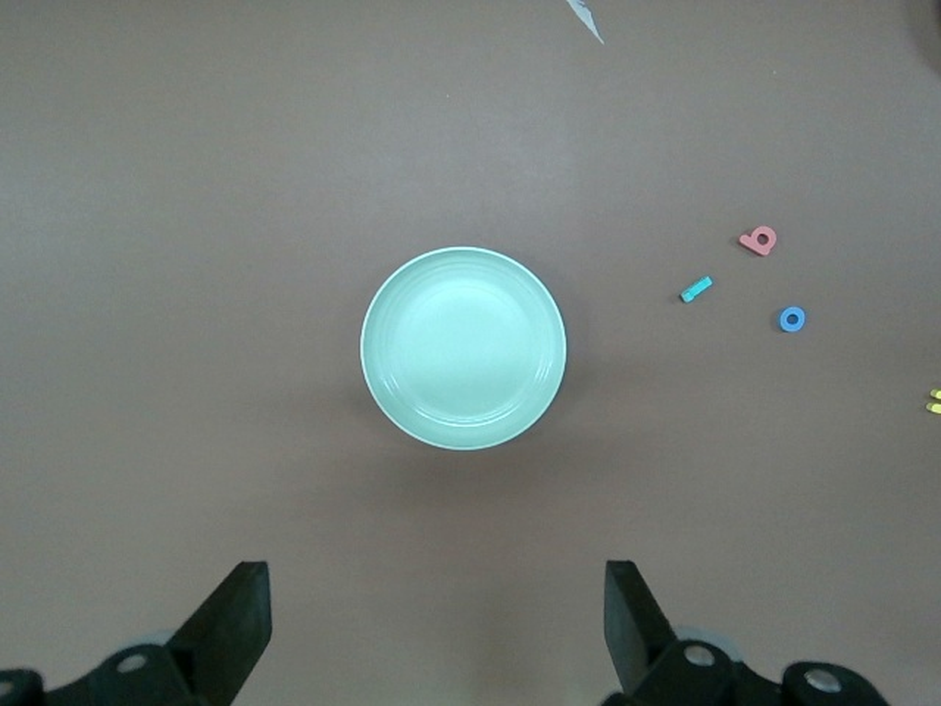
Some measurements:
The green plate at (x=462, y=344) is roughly 19.6 centimeters across.
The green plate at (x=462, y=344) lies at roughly 56.4 centimeters from the camera.
